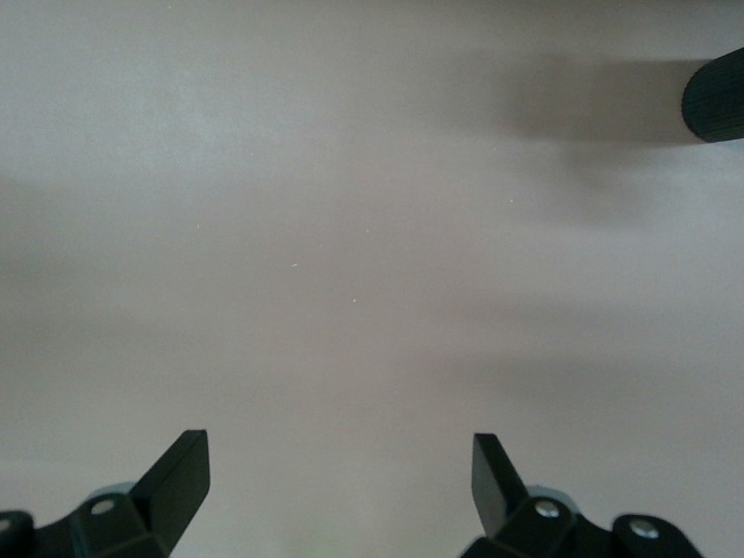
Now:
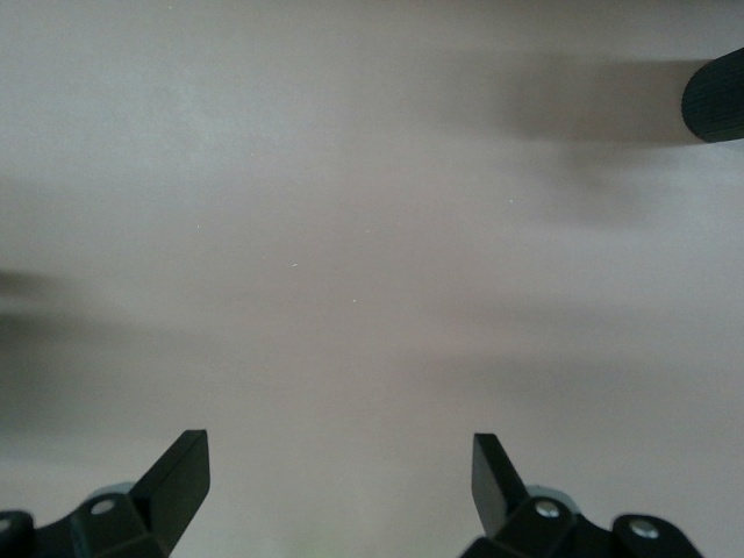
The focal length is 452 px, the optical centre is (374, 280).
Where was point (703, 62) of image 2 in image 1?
[703, 62]
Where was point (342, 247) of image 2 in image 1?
[342, 246]
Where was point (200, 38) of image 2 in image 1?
[200, 38]
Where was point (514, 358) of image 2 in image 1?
[514, 358]
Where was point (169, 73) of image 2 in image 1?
[168, 73]
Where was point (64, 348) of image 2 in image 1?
[63, 348]
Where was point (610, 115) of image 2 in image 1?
[611, 115]
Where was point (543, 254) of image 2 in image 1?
[543, 254]
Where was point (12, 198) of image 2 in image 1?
[10, 197]
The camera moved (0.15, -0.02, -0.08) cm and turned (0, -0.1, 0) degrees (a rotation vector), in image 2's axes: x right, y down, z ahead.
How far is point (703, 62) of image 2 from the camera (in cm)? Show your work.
In image 1: (703, 62)
Lens distortion: small
With the camera's turn undone = (703, 62) rotated by (0, 0.1, 0) degrees = (704, 62)
Disparity in x = 704 - 703 = 1 px, too small to triangulate
Depth ≈ 52.5 cm
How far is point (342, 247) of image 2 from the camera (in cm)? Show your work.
In image 1: (342, 246)
Lens distortion: small
With the camera's turn undone = (342, 246) rotated by (0, 0.1, 0) degrees = (343, 246)
Disparity in x = 343 - 342 = 1 px, too small to triangulate
Depth ≈ 57.3 cm
